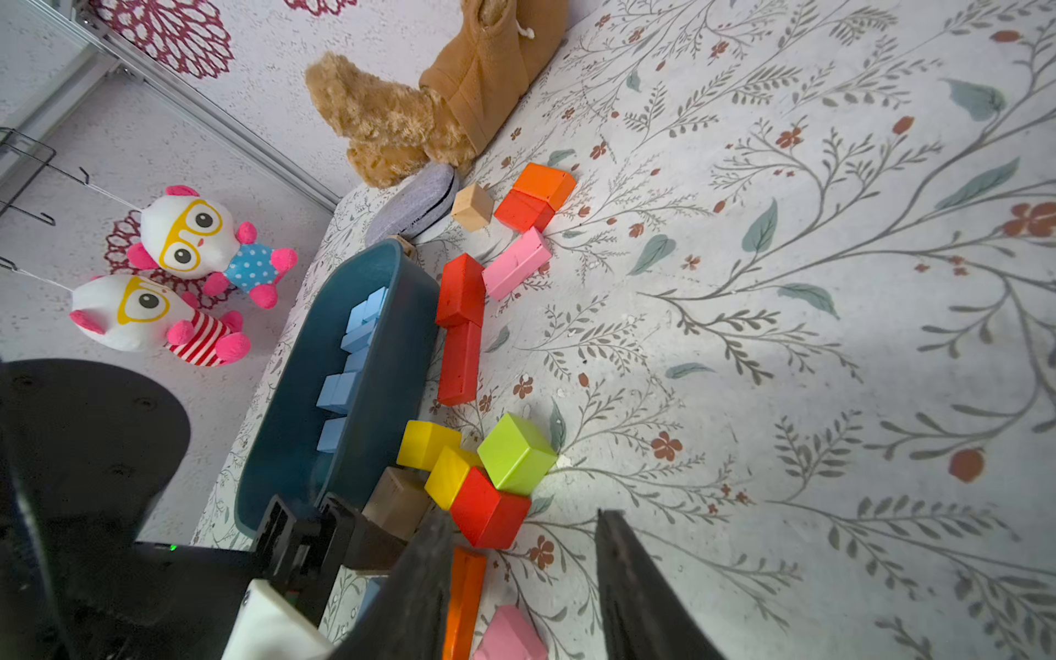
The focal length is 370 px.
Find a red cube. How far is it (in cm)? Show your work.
Position in the image: (489, 514)
Edge pixels: (456, 496), (518, 530)
Size in the image = √((518 − 456)² + (530 − 496)²) = 71 px
Actual size ≈ 4.1 cm
Depth = focal length × actual size / size in the image = 370 × 4.1 / 71 = 21.4 cm
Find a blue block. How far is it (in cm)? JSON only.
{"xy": [357, 340], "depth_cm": 38.5}
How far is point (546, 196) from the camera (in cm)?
31.5
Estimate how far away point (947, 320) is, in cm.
14.5
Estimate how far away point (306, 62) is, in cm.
57.8
